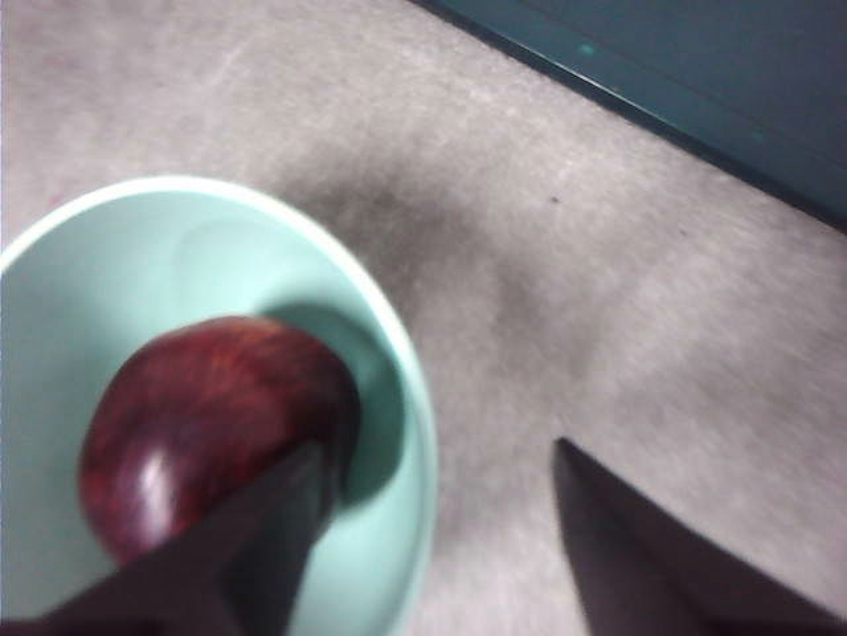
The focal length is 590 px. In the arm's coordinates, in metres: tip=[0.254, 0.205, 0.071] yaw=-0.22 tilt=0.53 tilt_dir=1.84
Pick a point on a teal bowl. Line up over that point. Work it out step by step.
Teal bowl: at (146, 257)
Where the gripper would land: (438, 459)
Offset right in the image ≈ -0.082 m
Offset up in the image ≈ 0.047 m
Image right, in the arm's axes = (cos(yaw), sin(yaw)) = (cos(-0.22), sin(-0.22)) = (0.976, -0.218)
Image up, in the arm's axes = (-sin(yaw), cos(yaw)) = (0.218, 0.976)
Move = offset right * image right + offset up * image up = -0.082 * (0.976, -0.218) + 0.047 * (0.218, 0.976) = (-0.070, 0.064) m
Goal = tip + move = (0.254, 0.205) + (-0.070, 0.064) = (0.184, 0.269) m
Distance to move = sqrt((-0.070)^2 + 0.064^2) = 0.095 m
Lined up to begin with (within 0.02 m)? 0.095 >= 0.02, so no
